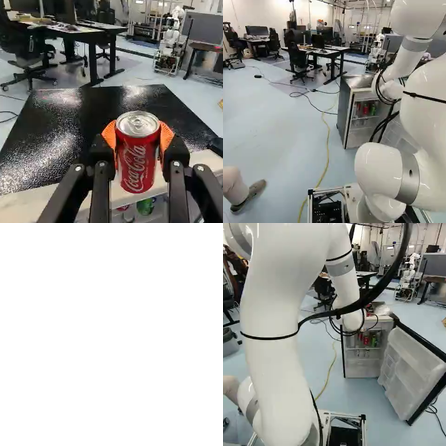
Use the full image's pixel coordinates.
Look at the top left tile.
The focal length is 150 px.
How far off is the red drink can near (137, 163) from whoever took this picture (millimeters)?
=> Somewhere near 182 millimeters.
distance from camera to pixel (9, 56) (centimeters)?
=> 330.1 centimeters.
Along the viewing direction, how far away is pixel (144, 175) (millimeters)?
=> The depth is 193 millimeters.
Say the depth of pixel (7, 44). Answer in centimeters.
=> About 186.7 centimeters from the camera.
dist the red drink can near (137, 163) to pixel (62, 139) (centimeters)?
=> approx 21.5 centimeters
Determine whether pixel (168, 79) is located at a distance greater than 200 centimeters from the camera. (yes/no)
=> Yes
